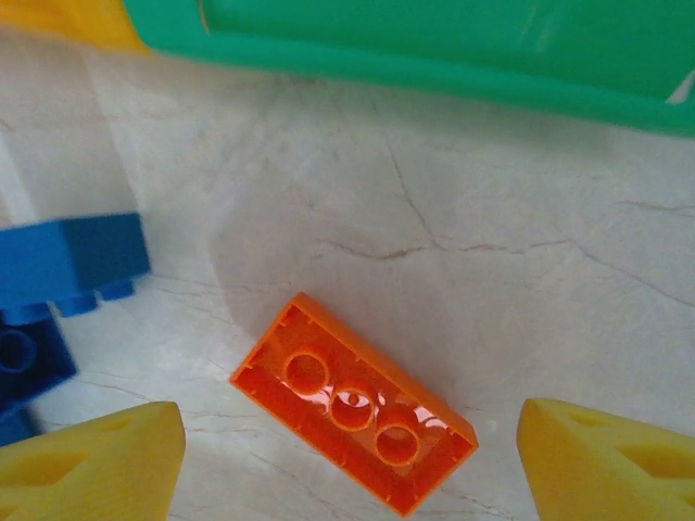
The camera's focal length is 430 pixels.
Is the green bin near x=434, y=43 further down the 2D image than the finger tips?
no
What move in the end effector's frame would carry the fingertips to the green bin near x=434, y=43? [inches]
right: 0.6 inches, up: 2.9 inches, forward: 0.8 inches
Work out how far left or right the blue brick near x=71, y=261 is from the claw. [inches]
left: 2.6 inches
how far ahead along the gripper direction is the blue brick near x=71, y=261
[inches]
approximately 0.9 inches
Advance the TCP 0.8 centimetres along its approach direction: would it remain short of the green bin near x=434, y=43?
yes
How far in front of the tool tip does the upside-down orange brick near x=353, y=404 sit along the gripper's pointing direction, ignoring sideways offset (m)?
approximately 0.021 metres
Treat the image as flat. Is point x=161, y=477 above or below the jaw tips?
below
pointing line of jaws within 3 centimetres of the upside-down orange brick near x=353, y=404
yes
